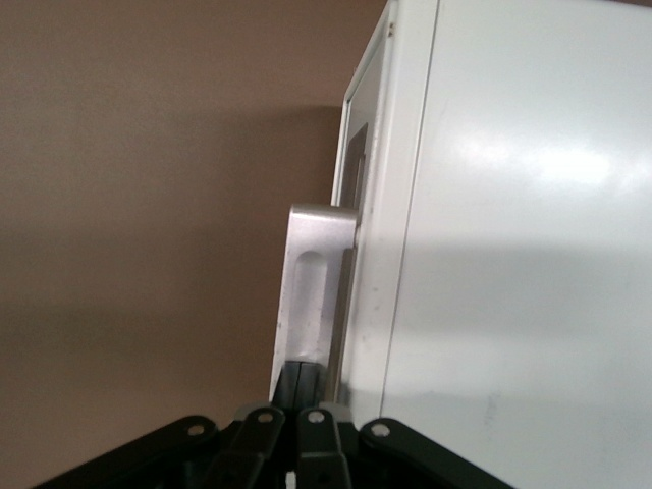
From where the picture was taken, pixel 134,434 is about 34.5 centimeters away.
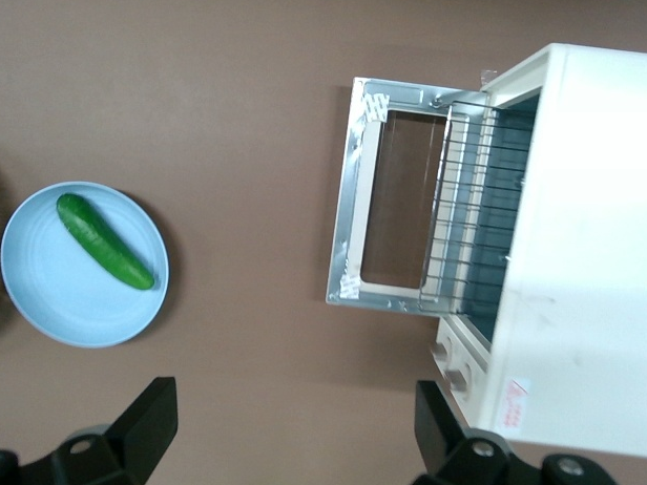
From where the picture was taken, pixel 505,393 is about 36.9 centimeters away.
